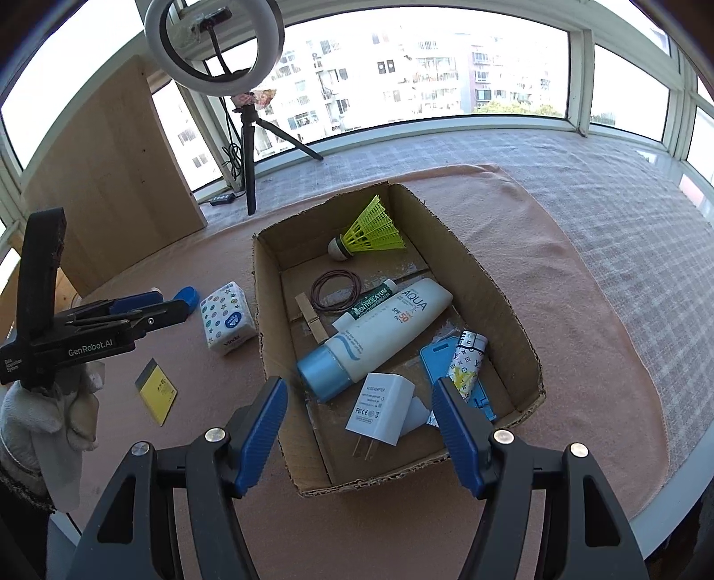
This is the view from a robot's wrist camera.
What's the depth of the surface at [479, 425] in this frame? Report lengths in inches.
~3.1 inches
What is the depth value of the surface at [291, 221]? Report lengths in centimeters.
~28.3 centimeters
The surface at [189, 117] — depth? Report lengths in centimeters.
~38.6 centimeters
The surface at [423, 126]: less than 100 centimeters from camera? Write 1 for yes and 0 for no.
1
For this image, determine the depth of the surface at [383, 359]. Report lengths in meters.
~0.211 meters
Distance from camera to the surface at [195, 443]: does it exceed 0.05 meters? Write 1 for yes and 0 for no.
1
